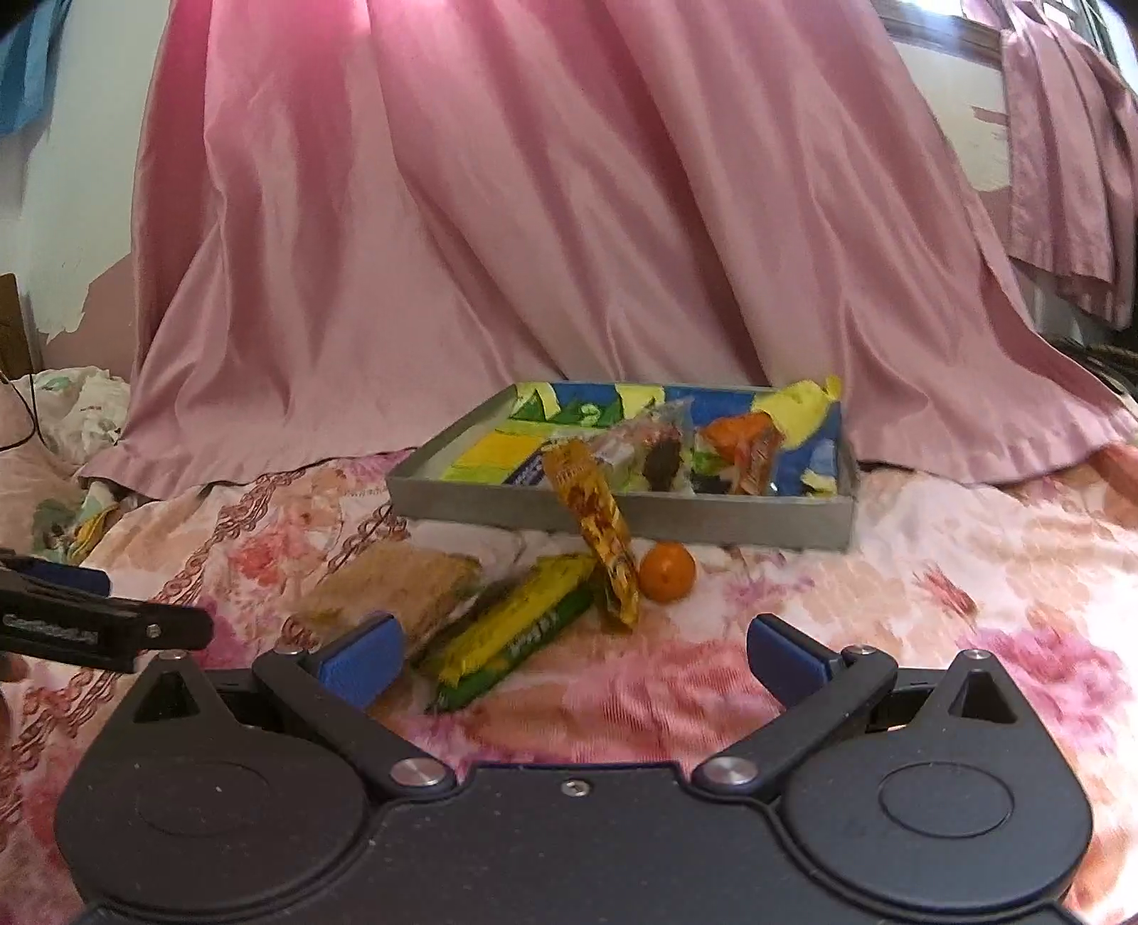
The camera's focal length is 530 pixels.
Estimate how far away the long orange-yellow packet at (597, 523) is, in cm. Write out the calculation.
Actual size ~ 10.7 cm
Endpoints: (559, 441), (639, 612)
Size in pixels = sqrt((639 - 559)**2 + (612 - 441)**2) = 189 px
Depth = focal length * actual size / size in pixels = 530 * 10.7 / 189 = 30.0 cm
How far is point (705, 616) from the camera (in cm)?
28.6
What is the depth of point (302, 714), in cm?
6.6
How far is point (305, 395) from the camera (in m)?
0.630
